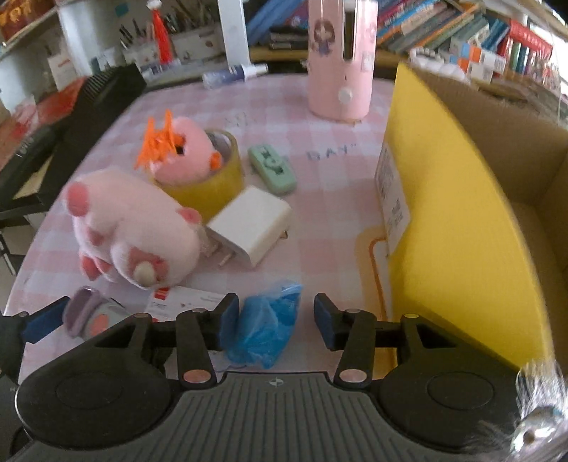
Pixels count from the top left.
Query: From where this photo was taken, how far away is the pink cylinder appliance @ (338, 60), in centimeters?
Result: About 24.3 cm.
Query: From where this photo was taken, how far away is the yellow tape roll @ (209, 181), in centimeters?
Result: About 19.2 cm.
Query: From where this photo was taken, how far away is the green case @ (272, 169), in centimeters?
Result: About 23.4 cm.
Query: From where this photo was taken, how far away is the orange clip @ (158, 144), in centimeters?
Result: About 17.1 cm.
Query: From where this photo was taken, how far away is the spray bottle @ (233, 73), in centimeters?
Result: About 39.3 cm.
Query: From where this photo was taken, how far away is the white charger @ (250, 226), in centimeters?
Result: About 18.3 cm.
